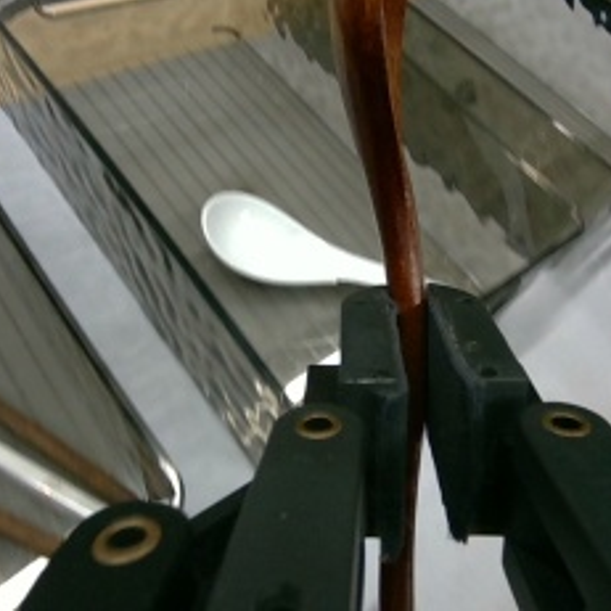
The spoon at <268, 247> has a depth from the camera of 26 centimetres.
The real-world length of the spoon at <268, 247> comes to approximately 7 centimetres.
